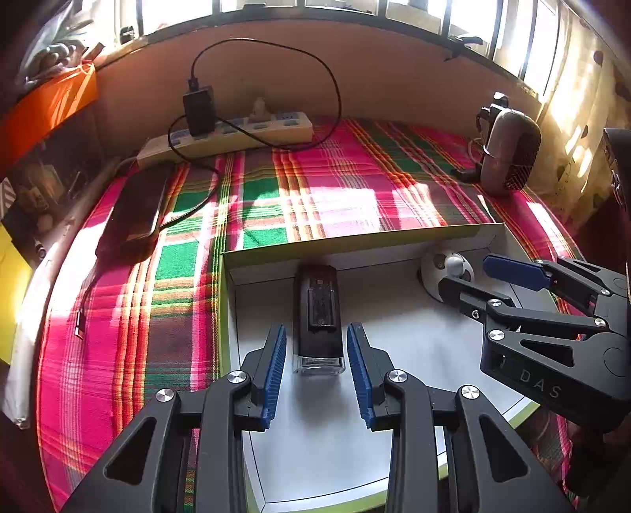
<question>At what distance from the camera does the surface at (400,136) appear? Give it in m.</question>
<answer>0.358 m</answer>
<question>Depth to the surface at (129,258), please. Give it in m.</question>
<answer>0.173 m</answer>
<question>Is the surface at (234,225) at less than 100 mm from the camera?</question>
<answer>no</answer>
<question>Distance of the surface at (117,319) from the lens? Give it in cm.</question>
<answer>14.0 cm</answer>
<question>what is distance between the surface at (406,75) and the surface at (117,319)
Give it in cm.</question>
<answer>55.2 cm</answer>
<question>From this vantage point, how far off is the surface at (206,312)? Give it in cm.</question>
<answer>15.2 cm</answer>
